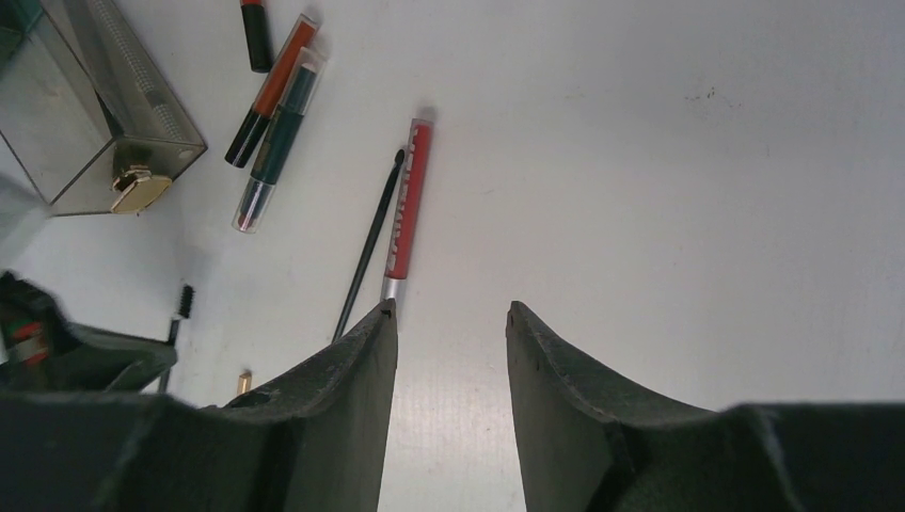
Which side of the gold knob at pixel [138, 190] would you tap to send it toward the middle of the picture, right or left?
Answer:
left
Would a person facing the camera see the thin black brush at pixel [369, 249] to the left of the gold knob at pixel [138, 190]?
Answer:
yes
